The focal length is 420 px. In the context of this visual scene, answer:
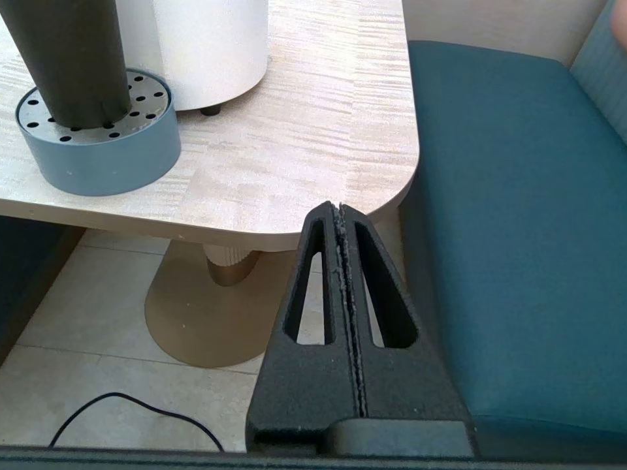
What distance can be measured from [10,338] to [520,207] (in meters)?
1.104

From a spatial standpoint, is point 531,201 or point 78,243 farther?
point 78,243

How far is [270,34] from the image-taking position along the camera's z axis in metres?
0.560

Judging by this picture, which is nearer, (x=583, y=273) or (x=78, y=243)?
(x=583, y=273)

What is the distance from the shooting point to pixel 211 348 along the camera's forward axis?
3.119 ft

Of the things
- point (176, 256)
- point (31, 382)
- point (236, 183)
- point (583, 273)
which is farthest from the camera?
point (176, 256)

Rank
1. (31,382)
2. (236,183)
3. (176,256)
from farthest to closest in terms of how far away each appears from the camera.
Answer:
(176,256), (31,382), (236,183)

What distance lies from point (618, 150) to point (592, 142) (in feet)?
0.215

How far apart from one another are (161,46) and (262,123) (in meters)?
0.111

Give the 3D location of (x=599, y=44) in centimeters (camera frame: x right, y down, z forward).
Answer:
(79.2, -52.8, 119.4)

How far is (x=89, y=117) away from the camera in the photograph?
1.013ft

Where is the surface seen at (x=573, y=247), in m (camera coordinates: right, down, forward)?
(0.443, 0.022, 0.732)

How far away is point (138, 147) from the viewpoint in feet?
1.046

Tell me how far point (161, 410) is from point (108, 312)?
0.298 m

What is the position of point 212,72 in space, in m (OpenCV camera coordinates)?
(-0.095, -0.152, 0.391)

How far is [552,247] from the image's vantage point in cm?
72.9

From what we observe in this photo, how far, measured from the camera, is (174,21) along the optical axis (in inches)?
13.71

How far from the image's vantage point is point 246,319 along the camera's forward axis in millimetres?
1005

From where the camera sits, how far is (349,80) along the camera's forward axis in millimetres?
473

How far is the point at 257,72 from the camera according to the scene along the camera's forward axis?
0.433 m

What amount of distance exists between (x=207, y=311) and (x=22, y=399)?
0.424 metres

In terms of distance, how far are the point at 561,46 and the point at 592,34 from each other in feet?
0.507
